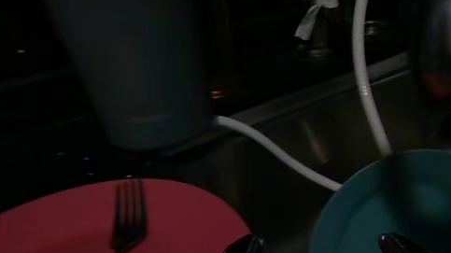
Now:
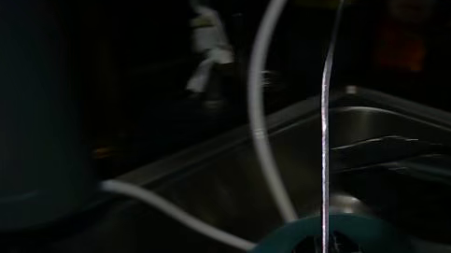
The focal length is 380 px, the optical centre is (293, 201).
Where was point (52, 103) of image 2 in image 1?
[179, 37]
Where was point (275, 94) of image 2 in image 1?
[379, 44]
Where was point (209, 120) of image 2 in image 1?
[314, 68]
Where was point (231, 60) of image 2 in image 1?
[336, 4]
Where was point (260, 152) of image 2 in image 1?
[359, 85]
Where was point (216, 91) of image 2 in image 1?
[321, 40]
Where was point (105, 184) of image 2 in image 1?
[219, 119]
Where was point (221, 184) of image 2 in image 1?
[323, 130]
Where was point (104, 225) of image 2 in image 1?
[217, 156]
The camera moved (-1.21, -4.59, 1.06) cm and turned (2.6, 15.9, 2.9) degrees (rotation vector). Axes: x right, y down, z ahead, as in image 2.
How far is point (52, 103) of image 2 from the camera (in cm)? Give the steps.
Match in image 1: (179, 37)
Lens distortion: small
With the camera's turn undone = (179, 37) rotated by (-2.6, -15.9, -2.9) degrees = (45, 46)
Shift in y = 46 - 103 = -57 px
Pixels from centre = 46 - 201 = -155 px
Depth = (focal length · move down - pixels from centre · move ahead) / shift = (380 · (-4.59) - (-155) · 1.06) / (-57) = (-1744.2 - (-164.3)) / (-57) = -1579.9 / (-57) = 27.7 cm
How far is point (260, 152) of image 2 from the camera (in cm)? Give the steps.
Match in image 1: (359, 85)
Lens distortion: small
With the camera's turn undone = (359, 85) rotated by (-2.6, -15.9, -2.9) degrees = (247, 104)
Shift in y = 104 - 152 = -48 px
Pixels from centre = 104 - 201 = -97 px
Depth = (focal length · move down - pixels from centre · move ahead) / shift = (380 · (-4.59) - (-97) · 1.06) / (-48) = (-1744.2 - (-102.82)) / (-48) = -1641.38 / (-48) = 34.2 cm
